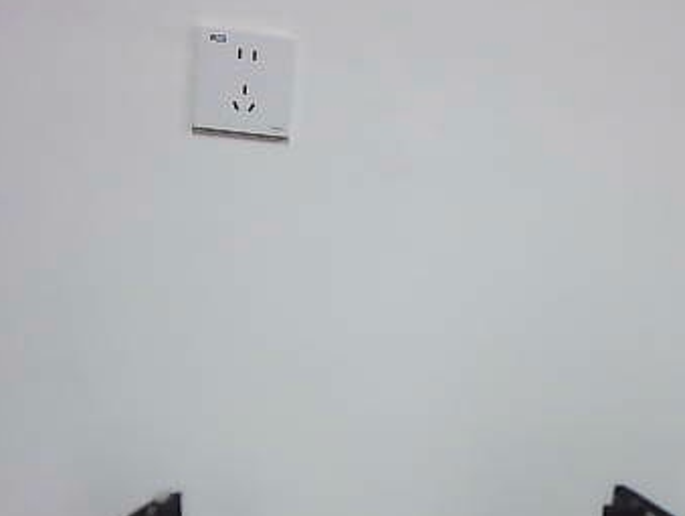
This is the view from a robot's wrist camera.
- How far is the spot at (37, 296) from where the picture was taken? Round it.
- 84 centimetres
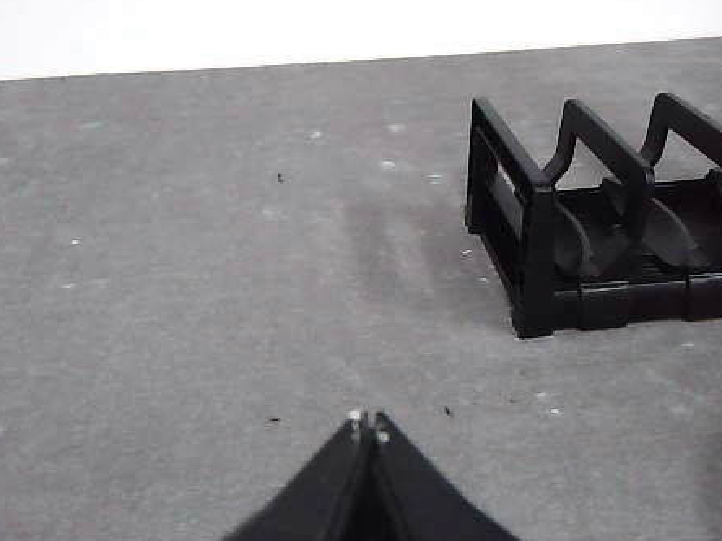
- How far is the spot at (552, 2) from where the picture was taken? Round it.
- 74 centimetres
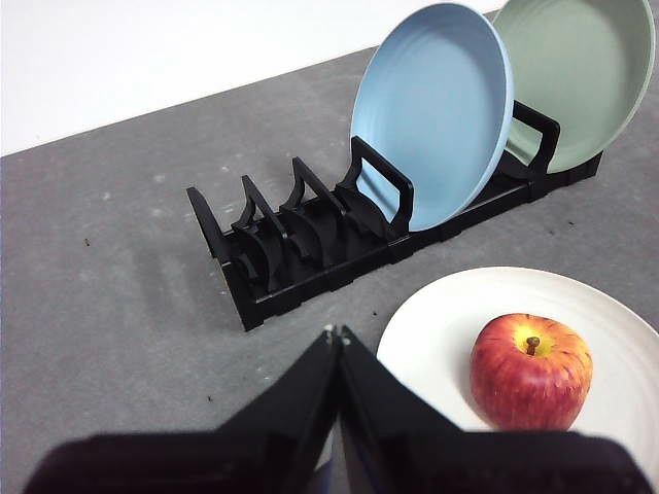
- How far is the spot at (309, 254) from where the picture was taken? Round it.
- 43 centimetres
